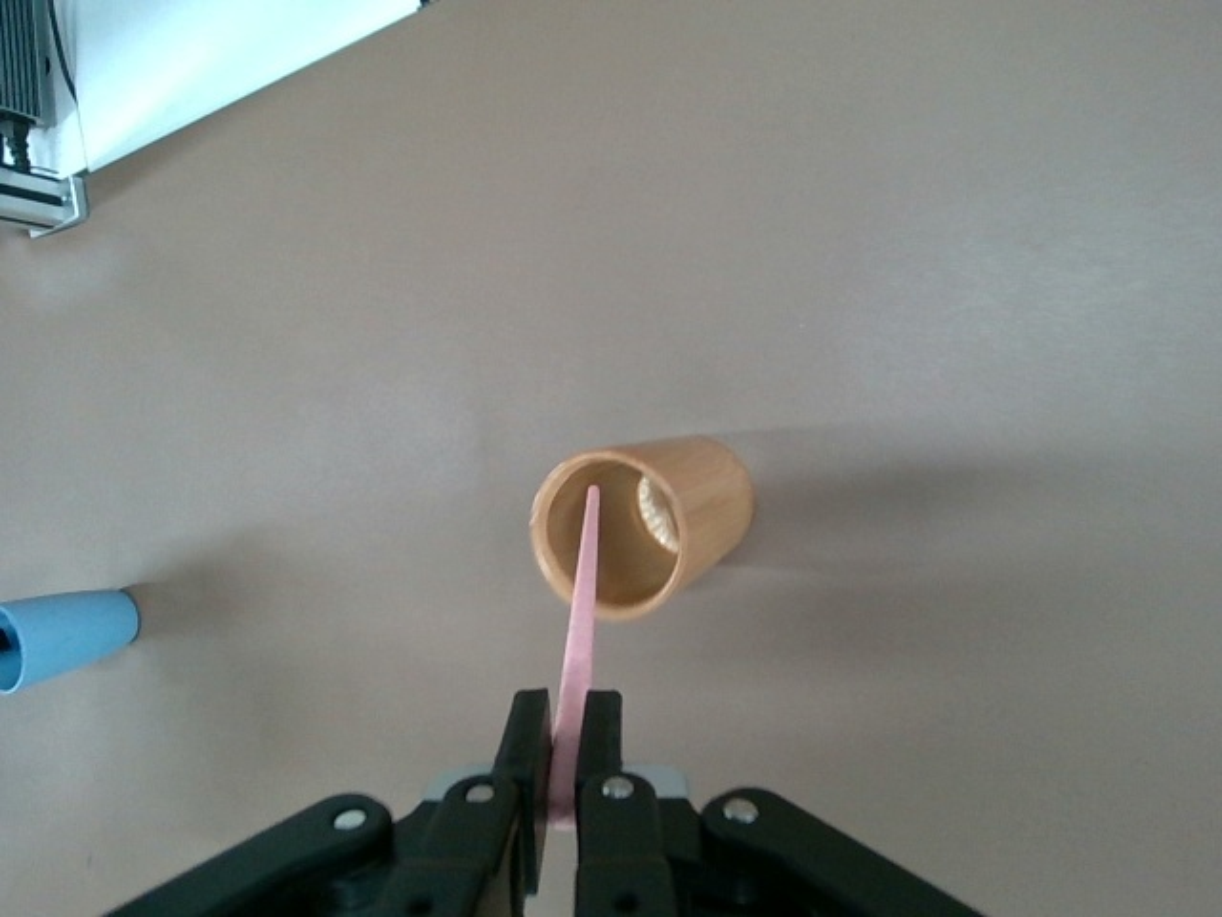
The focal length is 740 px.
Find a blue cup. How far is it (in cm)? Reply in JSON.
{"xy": [52, 635], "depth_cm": 63.5}
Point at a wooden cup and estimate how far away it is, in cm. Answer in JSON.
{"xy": [676, 495], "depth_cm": 33.7}
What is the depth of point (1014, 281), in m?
0.376
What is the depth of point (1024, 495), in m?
0.382
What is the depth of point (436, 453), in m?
0.543
